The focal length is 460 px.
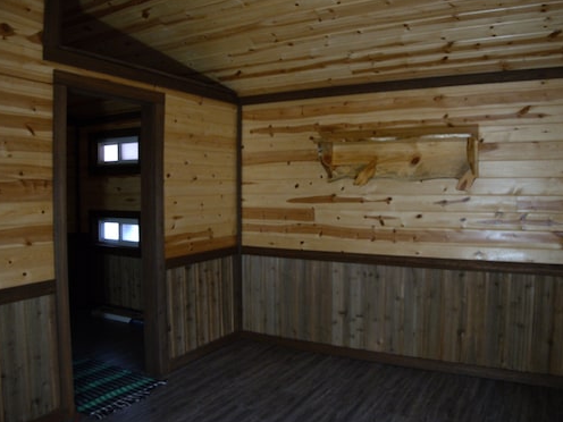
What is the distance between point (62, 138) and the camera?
285 cm

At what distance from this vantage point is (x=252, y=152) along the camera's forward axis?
4.43m

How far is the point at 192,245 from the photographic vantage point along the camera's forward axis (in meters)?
3.96

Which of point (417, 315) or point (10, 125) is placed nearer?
point (10, 125)

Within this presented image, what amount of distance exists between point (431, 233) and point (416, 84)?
3.99 ft

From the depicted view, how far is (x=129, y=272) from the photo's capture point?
17.0ft

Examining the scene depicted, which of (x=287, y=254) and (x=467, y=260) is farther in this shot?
(x=287, y=254)

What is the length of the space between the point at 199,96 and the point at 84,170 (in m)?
2.25

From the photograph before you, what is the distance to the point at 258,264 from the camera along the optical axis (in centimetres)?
448

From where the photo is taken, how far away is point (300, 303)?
14.1ft

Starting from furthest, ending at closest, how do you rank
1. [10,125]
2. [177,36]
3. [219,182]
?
[219,182] > [177,36] > [10,125]

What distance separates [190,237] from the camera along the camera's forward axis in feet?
12.9

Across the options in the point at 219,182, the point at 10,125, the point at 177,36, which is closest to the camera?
the point at 10,125

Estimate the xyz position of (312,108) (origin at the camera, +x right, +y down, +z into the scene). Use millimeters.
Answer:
(286, -936, 4137)

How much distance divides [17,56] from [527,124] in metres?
3.41

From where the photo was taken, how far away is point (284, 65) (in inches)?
150

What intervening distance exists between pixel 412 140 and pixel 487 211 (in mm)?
809

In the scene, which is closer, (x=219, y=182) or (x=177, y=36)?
(x=177, y=36)

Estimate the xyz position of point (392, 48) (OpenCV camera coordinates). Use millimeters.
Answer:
(820, -1205, 3336)

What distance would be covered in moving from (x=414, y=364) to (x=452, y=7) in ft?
8.98

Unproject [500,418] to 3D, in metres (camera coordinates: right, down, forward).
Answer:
(1.41, 1.34, 2.93)

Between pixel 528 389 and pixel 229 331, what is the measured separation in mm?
2565

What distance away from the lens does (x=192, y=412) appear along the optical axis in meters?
3.07
